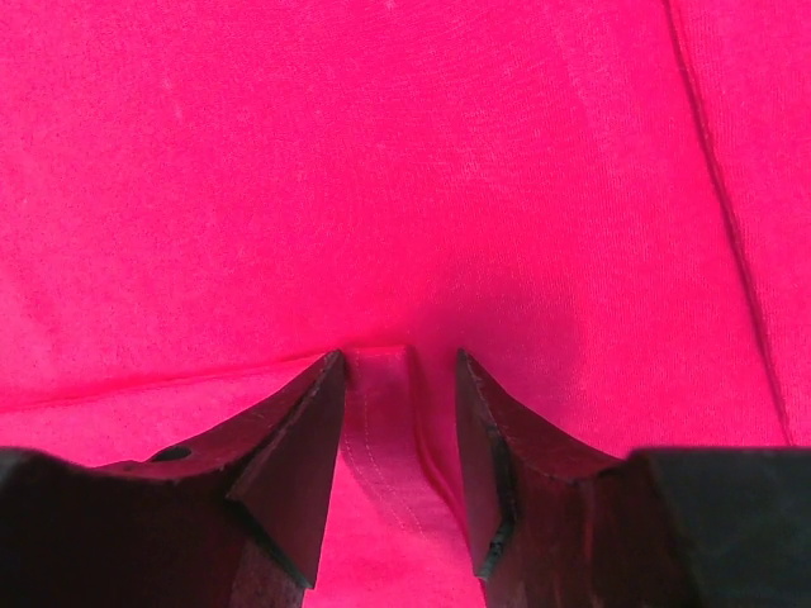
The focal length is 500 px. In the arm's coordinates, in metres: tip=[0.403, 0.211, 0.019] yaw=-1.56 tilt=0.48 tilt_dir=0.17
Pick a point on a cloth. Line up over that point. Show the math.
Cloth: pixel (380, 165)
Spot straight below the gripper: (397, 363)
Error right in the picture ≈ -0.003 m
Error up in the picture ≈ 0.058 m
Picture right, in the arm's axes = (cos(yaw), sin(yaw)) = (cos(-1.56), sin(-1.56)) = (0.011, -1.000)
Picture up, in the arm's axes = (-sin(yaw), cos(yaw)) = (1.000, 0.011)
Move = error right × picture right + error up × picture up = -0.003 × (0.011, -1.000) + 0.058 × (1.000, 0.011) = (0.058, 0.004) m
New position = tip + move = (0.403, 0.211) + (0.058, 0.004) = (0.461, 0.215) m
Length of the move = √(0.058² + 0.004²) = 0.058 m
Lined up before moving (within 0.02 m)? 0.058 ≥ 0.02, so no
